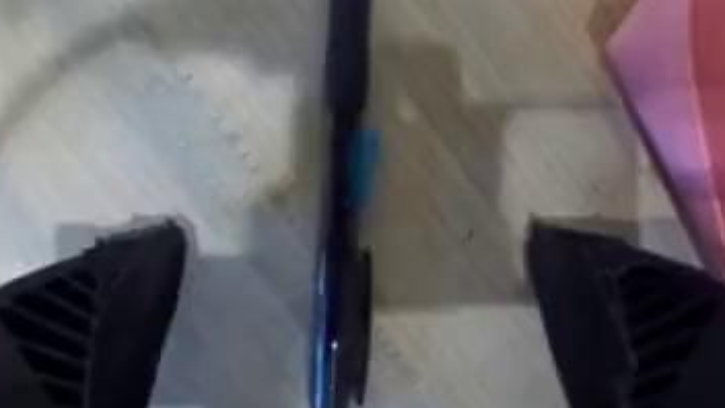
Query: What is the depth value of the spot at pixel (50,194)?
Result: About 0.212m.
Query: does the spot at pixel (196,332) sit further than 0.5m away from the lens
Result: No
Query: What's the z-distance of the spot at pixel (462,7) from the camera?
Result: It's roughly 0.201m from the lens.
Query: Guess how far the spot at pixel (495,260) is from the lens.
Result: The camera is 0.216m from the spot at pixel (495,260).
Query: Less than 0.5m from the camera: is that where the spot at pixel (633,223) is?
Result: Yes
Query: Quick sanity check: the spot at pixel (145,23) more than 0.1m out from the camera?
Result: Yes
